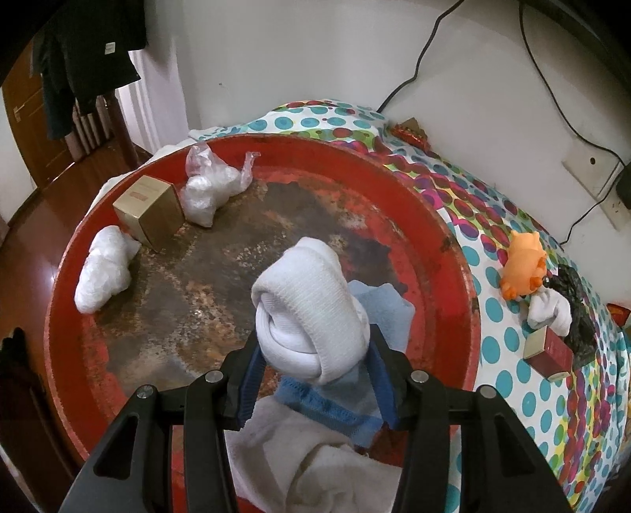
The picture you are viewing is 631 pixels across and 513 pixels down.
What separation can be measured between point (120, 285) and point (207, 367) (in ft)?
0.301

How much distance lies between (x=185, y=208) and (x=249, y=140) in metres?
0.102

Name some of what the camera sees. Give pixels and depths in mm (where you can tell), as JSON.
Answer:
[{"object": "white towel", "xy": [299, 453], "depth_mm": 69}, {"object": "rolled white sock", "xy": [311, 308], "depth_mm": 83}, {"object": "blue folded cloth", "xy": [378, 304], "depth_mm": 124}, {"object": "orange toy", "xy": [524, 264]}, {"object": "small red-and-gold box", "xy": [548, 351]}, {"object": "red round tray", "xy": [434, 236], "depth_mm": 178}]

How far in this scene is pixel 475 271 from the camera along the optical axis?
20.1cm

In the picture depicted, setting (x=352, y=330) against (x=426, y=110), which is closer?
(x=352, y=330)

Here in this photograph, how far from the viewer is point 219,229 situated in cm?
19.8

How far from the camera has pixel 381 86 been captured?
0.302 m

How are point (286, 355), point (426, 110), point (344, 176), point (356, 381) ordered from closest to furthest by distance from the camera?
point (286, 355), point (356, 381), point (344, 176), point (426, 110)

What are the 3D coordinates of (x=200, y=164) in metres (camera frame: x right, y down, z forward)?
(-0.100, -0.090, 0.183)

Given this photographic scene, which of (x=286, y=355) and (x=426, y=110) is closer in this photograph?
(x=286, y=355)

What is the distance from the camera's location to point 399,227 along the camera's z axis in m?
0.214

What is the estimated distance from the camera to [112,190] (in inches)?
6.49

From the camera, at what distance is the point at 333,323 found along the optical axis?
0.086m

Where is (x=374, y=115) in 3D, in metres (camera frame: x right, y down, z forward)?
(0.095, -0.239, 0.321)

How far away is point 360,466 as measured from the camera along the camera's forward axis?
0.214 ft

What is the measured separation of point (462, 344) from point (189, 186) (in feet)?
0.776

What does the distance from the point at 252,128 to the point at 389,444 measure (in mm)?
350

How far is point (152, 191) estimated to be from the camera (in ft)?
0.513
